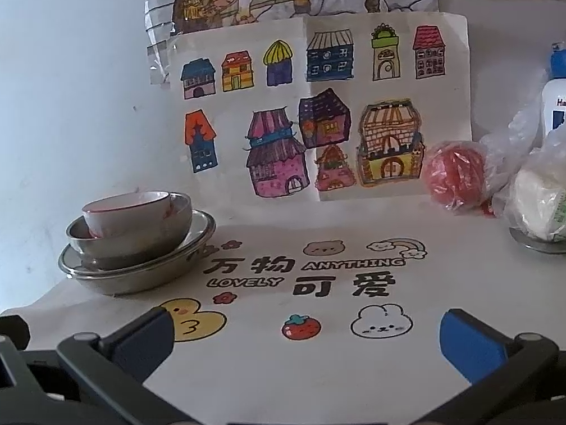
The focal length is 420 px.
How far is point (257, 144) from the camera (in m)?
0.516
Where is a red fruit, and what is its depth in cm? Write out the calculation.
Location: (300, 326)
Edge pixels: (283, 326), (320, 329)
Apparent span = √((320 - 283)² + (329 - 326)²) = 37 px
Actual span ≈ 2.6 cm
Depth = focal length × actual span / apparent span = 420 × 2.6 / 37 = 29.5 cm
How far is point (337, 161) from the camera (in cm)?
50.4
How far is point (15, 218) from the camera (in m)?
0.635
